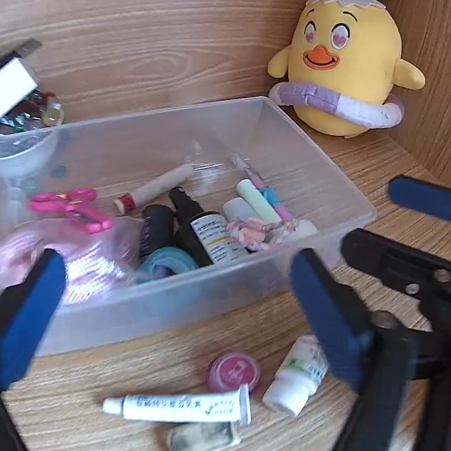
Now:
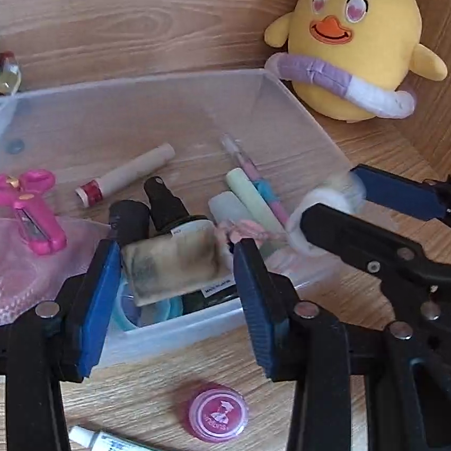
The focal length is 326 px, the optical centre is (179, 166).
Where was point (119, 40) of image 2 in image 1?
[141, 81]
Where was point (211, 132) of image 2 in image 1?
[223, 153]
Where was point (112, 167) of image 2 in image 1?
[141, 183]
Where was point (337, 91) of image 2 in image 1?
[328, 110]
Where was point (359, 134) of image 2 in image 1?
[358, 147]
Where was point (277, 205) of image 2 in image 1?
[281, 208]
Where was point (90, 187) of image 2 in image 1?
[125, 199]
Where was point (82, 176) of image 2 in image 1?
[117, 192]
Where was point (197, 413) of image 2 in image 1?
[216, 371]
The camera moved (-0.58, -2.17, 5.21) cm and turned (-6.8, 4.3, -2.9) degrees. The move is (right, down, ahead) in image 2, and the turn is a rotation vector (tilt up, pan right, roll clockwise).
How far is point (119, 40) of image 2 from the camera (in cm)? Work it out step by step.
In image 1: (141, 81)
Lens distortion: too large to triangulate
Estimated depth ≈ 31.0 cm
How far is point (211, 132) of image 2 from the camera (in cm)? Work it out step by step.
In image 1: (223, 153)
Lens distortion: small
Corrected for the turn = (223, 153) rotated by (6.8, -4.3, 2.9) degrees = (200, 116)
Disparity in y = 116 - 132 = -16 px
Pixels from centre = 116 - 166 = -50 px
Depth = (focal length · move down - pixels from centre · move ahead) / disparity = (326 · (-2.17) - (-50) · 5.21) / (-16) = (-707.42 - (-260.5)) / (-16) = -446.92 / (-16) = 27.9 cm
